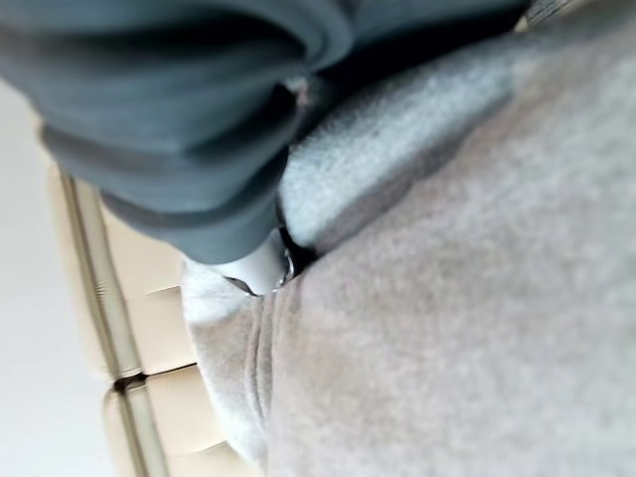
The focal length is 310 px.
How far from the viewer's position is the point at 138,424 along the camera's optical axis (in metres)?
0.787

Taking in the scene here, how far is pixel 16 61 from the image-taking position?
34 millimetres

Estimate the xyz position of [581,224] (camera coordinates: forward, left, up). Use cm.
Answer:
(7.4, -6.5, 0.7)

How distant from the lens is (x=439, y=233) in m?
0.091

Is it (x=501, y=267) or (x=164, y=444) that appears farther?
(x=164, y=444)

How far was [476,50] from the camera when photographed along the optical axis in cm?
6.6

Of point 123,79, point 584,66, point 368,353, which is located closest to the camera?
point 123,79

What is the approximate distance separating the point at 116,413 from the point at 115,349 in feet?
0.524

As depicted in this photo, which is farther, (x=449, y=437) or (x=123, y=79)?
(x=449, y=437)

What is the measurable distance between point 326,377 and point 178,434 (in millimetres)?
859

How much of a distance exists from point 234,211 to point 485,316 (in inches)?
2.39

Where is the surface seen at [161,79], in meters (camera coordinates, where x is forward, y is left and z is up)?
(0.035, 0.016, 0.020)

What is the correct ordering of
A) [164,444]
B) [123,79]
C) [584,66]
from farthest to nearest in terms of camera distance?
[164,444] → [584,66] → [123,79]

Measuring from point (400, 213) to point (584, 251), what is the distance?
0.046 meters

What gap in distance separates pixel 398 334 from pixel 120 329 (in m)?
0.875

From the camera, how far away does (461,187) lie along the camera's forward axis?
8.2 cm

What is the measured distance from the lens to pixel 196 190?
0.062 metres

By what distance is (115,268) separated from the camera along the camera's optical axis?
0.803 m

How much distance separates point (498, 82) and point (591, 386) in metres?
0.063

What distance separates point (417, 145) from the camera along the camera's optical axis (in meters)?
0.075

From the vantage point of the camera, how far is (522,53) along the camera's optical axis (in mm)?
65

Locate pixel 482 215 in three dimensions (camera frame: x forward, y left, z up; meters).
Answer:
(0.081, -0.046, 0.010)

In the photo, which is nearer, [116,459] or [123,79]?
[123,79]
